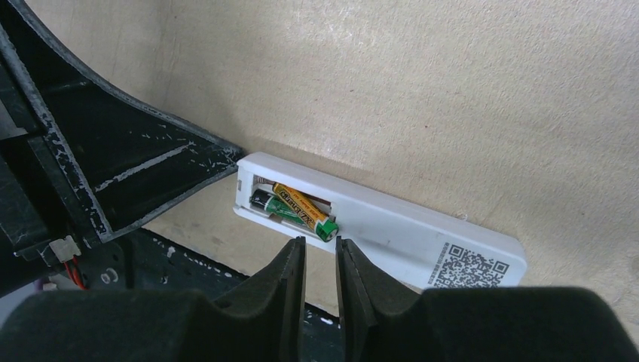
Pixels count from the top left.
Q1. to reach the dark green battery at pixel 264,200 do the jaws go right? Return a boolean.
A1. false

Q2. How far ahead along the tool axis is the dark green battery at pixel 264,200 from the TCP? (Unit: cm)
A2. 3.6

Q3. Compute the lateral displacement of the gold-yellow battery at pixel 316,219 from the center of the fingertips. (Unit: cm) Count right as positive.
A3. -0.3

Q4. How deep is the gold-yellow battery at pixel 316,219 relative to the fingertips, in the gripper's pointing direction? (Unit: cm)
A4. 1.7

